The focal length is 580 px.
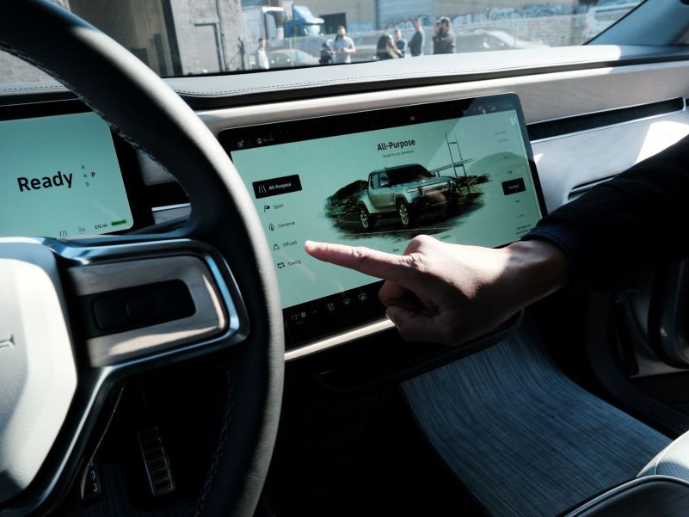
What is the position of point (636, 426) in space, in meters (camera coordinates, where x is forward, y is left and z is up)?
(1.23, -0.61, -0.35)

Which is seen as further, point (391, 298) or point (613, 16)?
point (613, 16)

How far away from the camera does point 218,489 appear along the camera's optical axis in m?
0.48

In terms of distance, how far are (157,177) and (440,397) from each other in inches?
34.1

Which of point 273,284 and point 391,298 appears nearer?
point 273,284

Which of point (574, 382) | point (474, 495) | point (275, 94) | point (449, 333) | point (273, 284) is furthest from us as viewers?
point (574, 382)

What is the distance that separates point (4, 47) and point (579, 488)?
1177 millimetres

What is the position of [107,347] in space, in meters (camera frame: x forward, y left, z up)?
(0.47, 0.20, -0.07)

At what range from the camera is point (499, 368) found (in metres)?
1.45

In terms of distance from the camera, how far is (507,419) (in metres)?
1.36

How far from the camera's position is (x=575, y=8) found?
1.95 meters

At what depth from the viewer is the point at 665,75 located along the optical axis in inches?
60.3

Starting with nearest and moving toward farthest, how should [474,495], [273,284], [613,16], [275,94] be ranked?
[273,284], [275,94], [474,495], [613,16]

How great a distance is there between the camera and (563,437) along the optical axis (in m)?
1.26

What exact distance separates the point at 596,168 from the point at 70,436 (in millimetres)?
1274

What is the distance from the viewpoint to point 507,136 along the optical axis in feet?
3.72

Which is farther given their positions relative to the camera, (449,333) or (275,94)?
(275,94)

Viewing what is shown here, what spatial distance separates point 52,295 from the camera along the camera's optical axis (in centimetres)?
46

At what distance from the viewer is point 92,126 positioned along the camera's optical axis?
842 millimetres

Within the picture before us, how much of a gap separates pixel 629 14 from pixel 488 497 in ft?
4.77

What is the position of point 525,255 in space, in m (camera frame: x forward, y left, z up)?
(0.83, -0.26, 0.00)

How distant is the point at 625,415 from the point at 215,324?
110cm

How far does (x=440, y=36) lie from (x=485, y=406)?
11.2 ft
